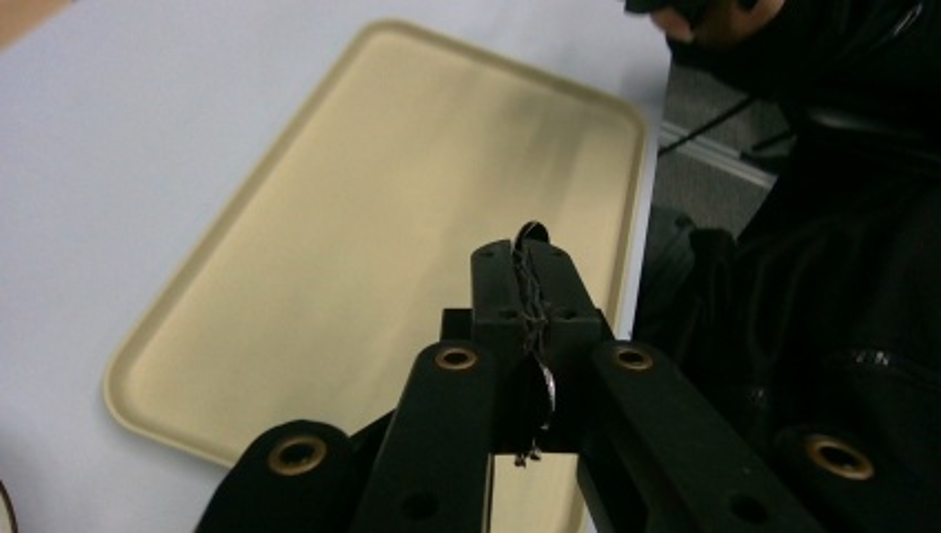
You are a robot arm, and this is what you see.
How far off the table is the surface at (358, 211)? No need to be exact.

Roughly 0 millimeters

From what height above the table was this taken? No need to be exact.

Roughly 282 millimeters

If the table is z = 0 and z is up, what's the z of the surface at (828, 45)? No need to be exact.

Roughly 110 millimeters

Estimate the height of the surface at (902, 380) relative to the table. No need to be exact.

Roughly 83 millimeters

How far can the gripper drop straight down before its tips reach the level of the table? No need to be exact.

Roughly 183 millimeters

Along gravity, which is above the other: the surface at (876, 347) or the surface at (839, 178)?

The surface at (876, 347)

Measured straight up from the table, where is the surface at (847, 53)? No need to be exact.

Roughly 106 millimeters

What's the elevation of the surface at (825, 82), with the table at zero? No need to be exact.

Roughly 77 millimeters

